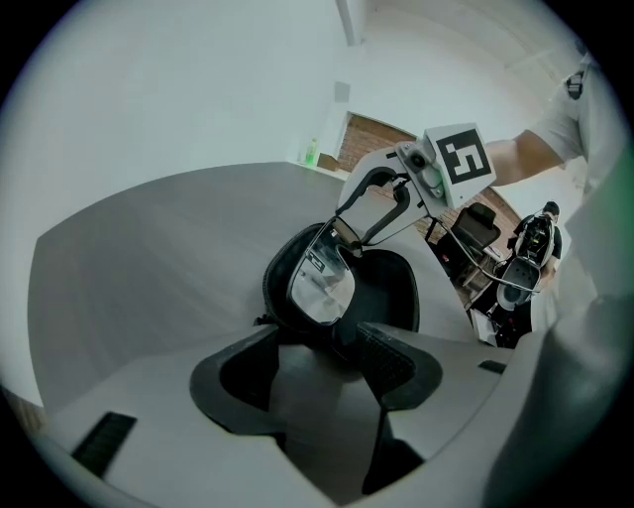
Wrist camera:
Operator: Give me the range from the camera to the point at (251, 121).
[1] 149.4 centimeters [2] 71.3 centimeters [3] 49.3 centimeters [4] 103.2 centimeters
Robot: [3] 49.3 centimeters
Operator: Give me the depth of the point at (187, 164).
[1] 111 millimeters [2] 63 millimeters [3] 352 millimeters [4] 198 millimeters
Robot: [3] 352 millimeters
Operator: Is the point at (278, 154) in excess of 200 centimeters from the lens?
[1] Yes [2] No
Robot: [2] No
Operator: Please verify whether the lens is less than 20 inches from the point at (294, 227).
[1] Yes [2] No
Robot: [1] Yes
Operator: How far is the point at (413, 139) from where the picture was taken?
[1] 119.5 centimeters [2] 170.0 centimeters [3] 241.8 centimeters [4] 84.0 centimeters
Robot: [1] 119.5 centimeters
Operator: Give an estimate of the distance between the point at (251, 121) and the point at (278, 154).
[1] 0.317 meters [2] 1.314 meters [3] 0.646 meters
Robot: [1] 0.317 meters
